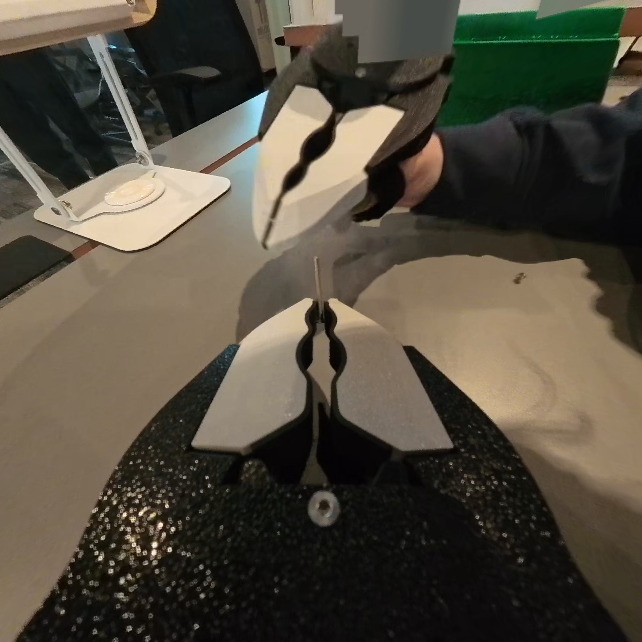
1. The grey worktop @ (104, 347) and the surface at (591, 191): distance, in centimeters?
About 39.1 centimeters.
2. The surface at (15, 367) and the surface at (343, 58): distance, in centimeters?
About 30.9 centimeters.
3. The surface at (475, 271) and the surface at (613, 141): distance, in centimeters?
About 12.1 centimeters.
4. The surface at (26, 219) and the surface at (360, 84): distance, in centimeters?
About 45.8 centimeters.
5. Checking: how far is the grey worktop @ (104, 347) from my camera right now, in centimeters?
About 21.1 centimeters.
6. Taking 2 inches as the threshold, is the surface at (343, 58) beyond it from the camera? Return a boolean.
True
